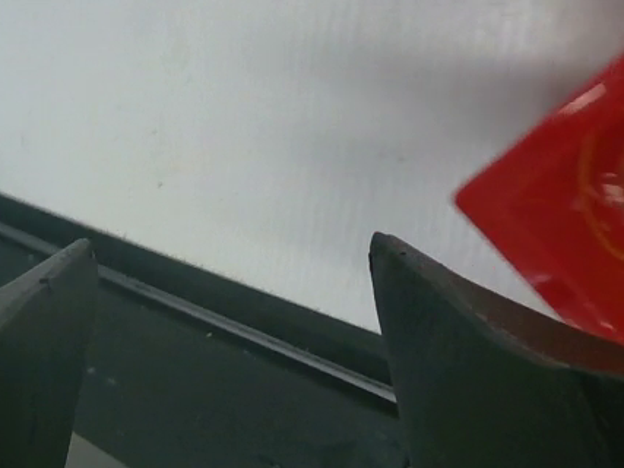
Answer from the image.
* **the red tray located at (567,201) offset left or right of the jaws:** 3.9 in right
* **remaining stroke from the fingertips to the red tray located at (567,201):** 0.8 in
